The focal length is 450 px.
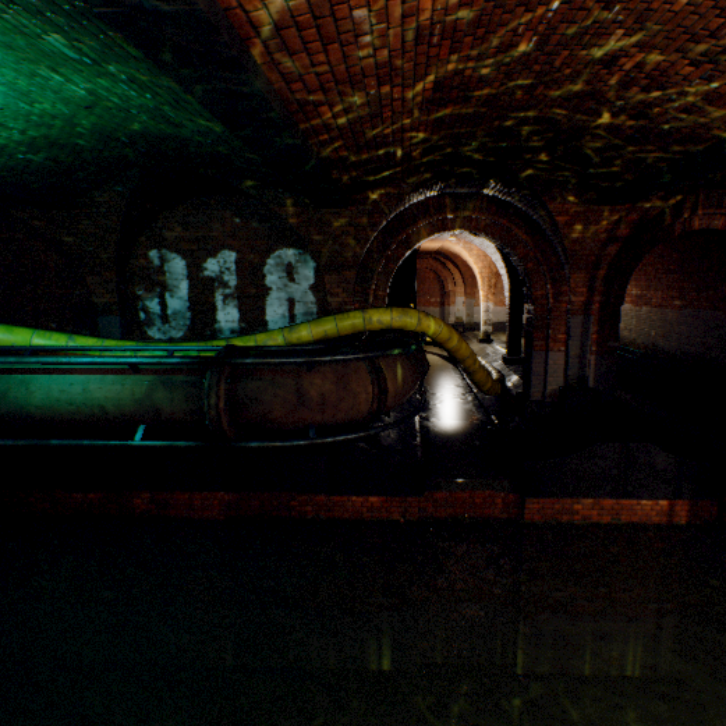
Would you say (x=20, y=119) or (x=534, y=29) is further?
(x=20, y=119)

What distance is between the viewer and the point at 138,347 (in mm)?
6742

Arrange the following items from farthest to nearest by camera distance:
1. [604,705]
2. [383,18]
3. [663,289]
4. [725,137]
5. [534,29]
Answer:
[663,289]
[604,705]
[725,137]
[534,29]
[383,18]

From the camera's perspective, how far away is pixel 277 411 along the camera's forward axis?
5.73m

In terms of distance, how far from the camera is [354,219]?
8411 mm

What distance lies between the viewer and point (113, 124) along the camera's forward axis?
534cm

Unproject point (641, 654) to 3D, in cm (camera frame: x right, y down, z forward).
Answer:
(512, 533, 797)

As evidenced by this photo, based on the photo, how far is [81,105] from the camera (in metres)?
4.79

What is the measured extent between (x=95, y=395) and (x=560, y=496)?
285 inches

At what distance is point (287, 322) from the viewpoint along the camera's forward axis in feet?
32.0

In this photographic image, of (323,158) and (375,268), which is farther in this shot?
(375,268)

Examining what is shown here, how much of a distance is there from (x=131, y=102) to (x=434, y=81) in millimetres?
2943

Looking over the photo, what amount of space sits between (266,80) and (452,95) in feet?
6.38

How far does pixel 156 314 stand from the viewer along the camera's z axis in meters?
10.00

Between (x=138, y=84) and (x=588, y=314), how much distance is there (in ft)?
27.6

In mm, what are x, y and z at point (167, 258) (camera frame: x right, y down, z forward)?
(-4144, -2247, 9759)

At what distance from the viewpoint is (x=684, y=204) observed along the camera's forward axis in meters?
8.50

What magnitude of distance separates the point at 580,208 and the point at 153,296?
29.0 ft

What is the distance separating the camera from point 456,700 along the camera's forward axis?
8.06m

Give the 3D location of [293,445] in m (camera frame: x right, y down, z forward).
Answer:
(-0.87, 1.03, 5.72)

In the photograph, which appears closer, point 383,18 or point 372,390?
point 383,18

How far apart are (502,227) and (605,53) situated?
5.61m

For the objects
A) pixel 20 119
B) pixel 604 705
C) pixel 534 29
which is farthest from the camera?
pixel 604 705
